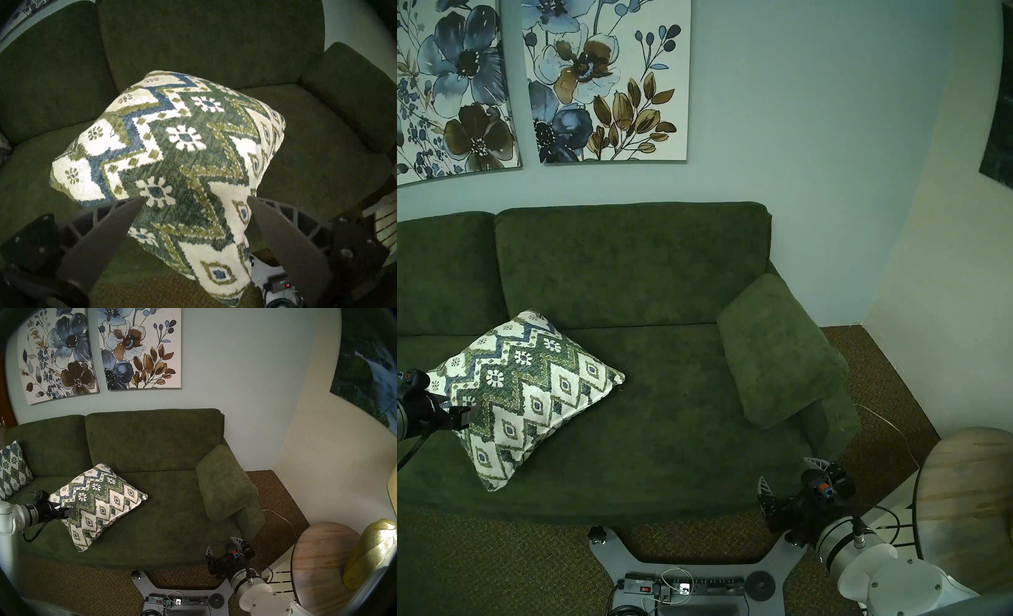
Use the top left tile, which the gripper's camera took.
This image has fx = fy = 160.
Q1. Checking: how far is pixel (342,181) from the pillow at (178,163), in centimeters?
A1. about 49.4 centimeters

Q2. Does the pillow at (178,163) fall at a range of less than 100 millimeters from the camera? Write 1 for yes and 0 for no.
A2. 0

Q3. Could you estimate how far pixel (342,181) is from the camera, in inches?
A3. about 15.8 inches

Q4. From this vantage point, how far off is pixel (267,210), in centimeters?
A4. about 8.8 centimeters

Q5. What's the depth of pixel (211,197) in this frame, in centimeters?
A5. about 19.5 centimeters

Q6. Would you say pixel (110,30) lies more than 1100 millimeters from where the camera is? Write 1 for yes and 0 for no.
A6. 0

